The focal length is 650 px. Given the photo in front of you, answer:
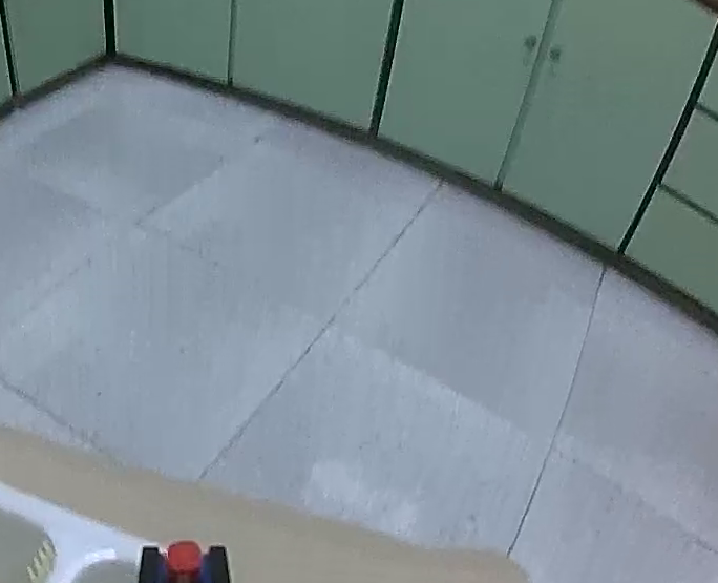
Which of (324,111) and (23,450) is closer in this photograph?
(23,450)

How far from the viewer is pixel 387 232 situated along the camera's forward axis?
1.523 metres

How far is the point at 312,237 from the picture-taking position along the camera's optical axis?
1448mm

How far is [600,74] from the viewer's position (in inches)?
54.12

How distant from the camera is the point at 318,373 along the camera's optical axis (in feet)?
3.820

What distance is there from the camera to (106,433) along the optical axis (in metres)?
0.969

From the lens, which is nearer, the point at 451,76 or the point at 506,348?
the point at 506,348

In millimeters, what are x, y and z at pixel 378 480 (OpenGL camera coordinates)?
(38, -303, -1023)

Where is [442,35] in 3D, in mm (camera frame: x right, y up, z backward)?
(235, 630, -1502)

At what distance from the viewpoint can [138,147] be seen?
1610 mm

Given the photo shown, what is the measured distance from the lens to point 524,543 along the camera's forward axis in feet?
3.270

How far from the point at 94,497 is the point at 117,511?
18 millimetres

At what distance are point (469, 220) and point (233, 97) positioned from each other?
2.665 ft

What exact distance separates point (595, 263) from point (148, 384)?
3.912 feet

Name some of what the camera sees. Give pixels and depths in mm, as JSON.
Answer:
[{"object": "white two-compartment holder", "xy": [9, 565], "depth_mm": 248}]

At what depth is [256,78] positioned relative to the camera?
1.804m

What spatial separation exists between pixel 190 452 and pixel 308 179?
0.851 m

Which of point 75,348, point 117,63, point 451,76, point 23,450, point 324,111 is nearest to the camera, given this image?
point 23,450
